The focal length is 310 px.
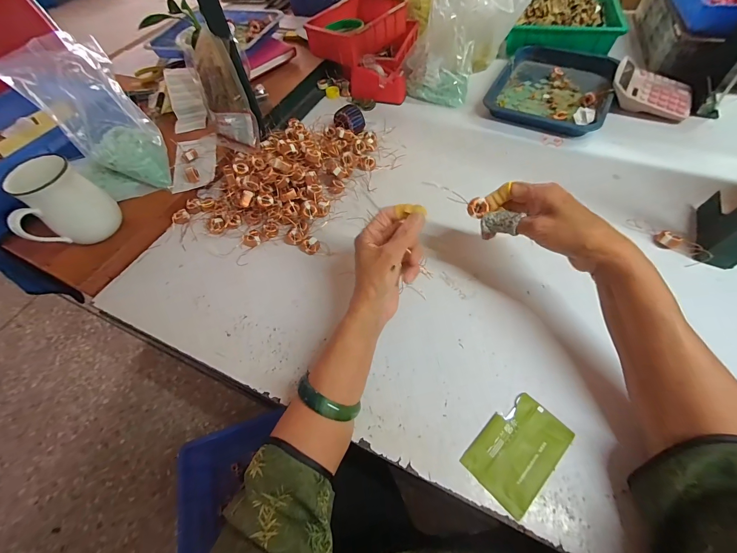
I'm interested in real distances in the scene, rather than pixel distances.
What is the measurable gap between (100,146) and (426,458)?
0.665 m

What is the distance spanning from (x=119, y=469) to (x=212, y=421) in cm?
29.8

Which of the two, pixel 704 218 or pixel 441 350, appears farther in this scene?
pixel 704 218

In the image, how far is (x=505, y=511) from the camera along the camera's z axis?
0.961ft

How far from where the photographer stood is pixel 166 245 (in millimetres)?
499

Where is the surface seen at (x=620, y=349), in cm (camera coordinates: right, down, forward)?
(24.5, 7.1, 30.5)

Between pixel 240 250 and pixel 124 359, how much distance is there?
1105 millimetres

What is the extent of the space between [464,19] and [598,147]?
0.375 meters

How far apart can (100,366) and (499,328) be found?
4.978ft

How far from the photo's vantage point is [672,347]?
264 mm

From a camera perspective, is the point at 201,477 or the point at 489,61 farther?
the point at 201,477

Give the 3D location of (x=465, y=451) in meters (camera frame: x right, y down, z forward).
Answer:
(0.099, 0.179, 0.322)

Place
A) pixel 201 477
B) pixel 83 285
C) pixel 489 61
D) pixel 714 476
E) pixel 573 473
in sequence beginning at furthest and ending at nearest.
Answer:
pixel 201 477, pixel 489 61, pixel 83 285, pixel 573 473, pixel 714 476

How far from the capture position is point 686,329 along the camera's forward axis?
0.876 feet

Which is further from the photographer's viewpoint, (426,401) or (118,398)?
(118,398)

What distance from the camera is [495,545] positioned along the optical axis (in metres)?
0.472

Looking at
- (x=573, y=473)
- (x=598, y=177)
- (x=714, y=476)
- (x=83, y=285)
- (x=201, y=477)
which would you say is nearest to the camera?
(x=714, y=476)

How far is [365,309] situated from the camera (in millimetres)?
317

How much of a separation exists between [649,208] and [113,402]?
1688 mm

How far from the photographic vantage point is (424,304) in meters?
0.415

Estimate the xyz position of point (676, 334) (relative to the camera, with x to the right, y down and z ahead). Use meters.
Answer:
(0.258, 0.049, 0.263)

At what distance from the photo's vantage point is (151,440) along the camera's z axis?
1056mm

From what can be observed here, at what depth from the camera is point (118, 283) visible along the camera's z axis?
0.463 metres
